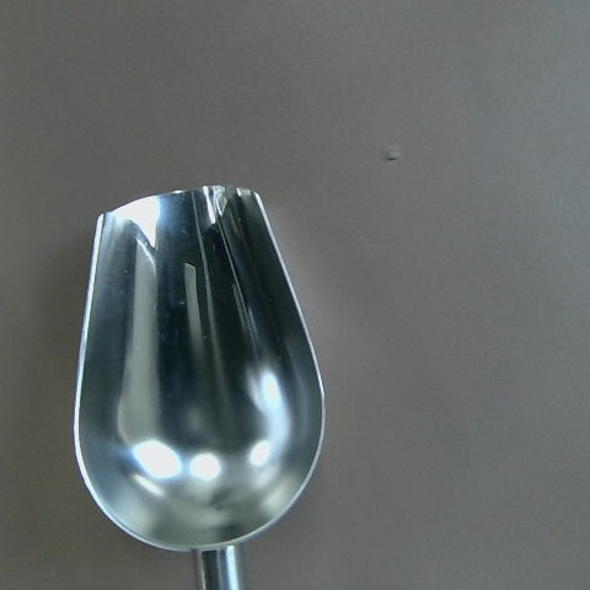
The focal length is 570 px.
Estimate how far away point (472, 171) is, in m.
0.245
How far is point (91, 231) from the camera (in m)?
0.260
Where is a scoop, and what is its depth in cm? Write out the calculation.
Pixel: (199, 406)
Opposite edges: (189, 549), (217, 185)
Span in pixels = sqrt((217 - 189)**2 + (549 - 185)**2) = 365 px
Actual span ~ 14.7 cm
Depth = focal length * actual span / span in pixels = 570 * 14.7 / 365 = 23.0 cm
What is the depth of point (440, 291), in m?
0.246
